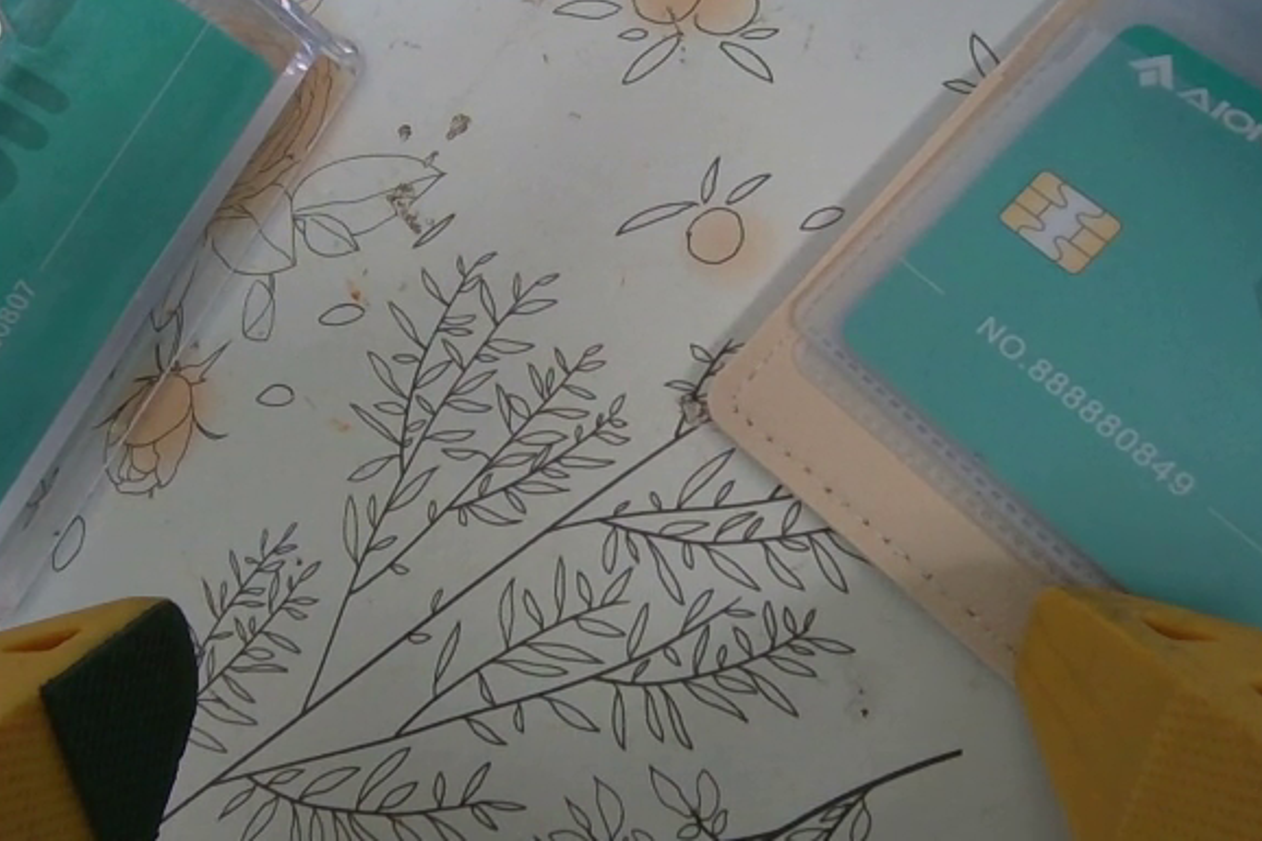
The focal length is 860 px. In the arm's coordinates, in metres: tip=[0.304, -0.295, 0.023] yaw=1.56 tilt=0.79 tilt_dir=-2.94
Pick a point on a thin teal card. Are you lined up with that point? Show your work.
Thin teal card: at (1088, 322)
Where the gripper would land if it went straight down: (633, 632)
Error right in the picture: about 0.057 m
Error up in the picture: about 0.035 m
Picture right, in the arm's axes = (cos(yaw), sin(yaw)) = (cos(1.56), sin(1.56)) = (0.011, 1.000)
Picture up, in the arm's axes = (-sin(yaw), cos(yaw)) = (-1.000, 0.011)
Move = error right * picture right + error up * picture up = 0.057 * (0.011, 1.000) + 0.035 * (-1.000, 0.011) = (-0.034, 0.057) m
Target = tip + move = (0.304, -0.295) + (-0.034, 0.057) = (0.270, -0.238) m
Distance to move = sqrt((-0.034)^2 + 0.057^2) = 0.066 m
Lined up (within 0.02 m)? 0.066 >= 0.02, so no
